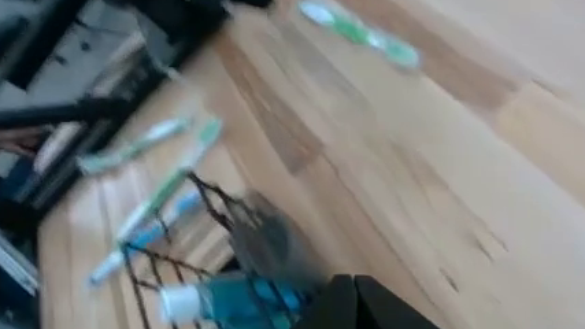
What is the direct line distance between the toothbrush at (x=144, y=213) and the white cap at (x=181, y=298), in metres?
It's about 0.249 m.

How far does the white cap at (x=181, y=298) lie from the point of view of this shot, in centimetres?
25.9 cm from the camera.

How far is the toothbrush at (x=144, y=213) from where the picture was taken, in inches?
18.9 in, roughly.

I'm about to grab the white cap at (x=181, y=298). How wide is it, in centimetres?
About 2.3 cm across.

